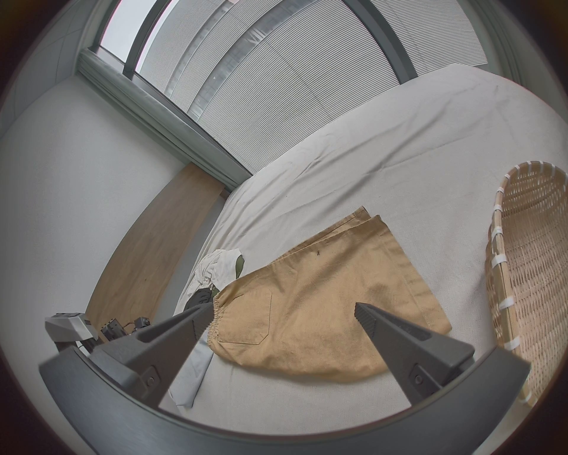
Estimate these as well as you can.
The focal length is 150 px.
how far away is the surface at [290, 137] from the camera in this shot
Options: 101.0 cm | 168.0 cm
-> 101.0 cm
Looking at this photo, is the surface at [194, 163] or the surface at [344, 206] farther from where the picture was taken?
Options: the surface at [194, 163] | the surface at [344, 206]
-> the surface at [194, 163]
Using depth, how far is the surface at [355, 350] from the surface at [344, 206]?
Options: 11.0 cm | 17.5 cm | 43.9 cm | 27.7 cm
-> 27.7 cm
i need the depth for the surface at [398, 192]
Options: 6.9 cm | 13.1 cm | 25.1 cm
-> 25.1 cm
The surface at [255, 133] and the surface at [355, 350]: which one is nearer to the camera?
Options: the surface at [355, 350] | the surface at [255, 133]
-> the surface at [355, 350]
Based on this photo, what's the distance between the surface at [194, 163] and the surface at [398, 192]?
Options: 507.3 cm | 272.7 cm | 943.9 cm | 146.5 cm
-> 146.5 cm
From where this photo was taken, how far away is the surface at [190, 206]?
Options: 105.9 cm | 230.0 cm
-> 105.9 cm
